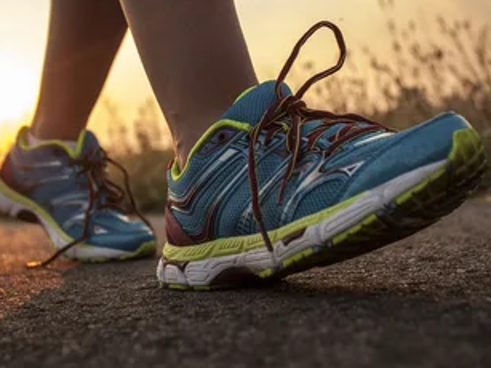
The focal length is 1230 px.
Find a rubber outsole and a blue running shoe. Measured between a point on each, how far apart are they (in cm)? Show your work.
Rubber outsole: pixel (371, 224), depth: about 92.6 cm
Blue running shoe: pixel (307, 186), depth: about 97.7 cm
Difference in the image plane: about 5.2 cm
Depth difference = 97.7 - 92.6 = 5.1 cm
Straight-line distance = sqrt(difference in the image plane^2 + depth difference^2) = sqrt(5.2^2 + 5.1^2) = 7.3 cm
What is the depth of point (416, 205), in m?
0.912
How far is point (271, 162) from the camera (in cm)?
102.2
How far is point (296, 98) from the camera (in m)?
1.039
